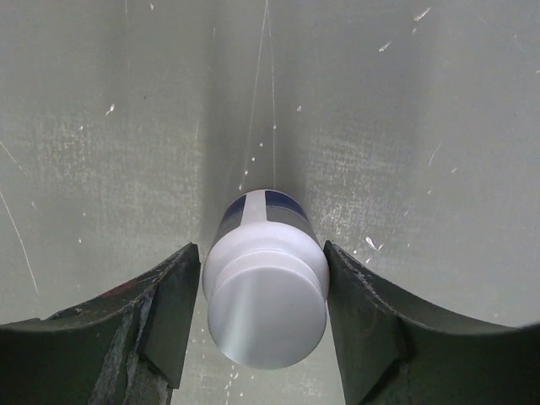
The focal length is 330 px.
What's the range from the camera to the small white capped plastic bottle, in centimeters? Number only. -> 10.4
Set the gripper width for the small white capped plastic bottle: how wide is it, in centimeters? Number only. -> 4.7
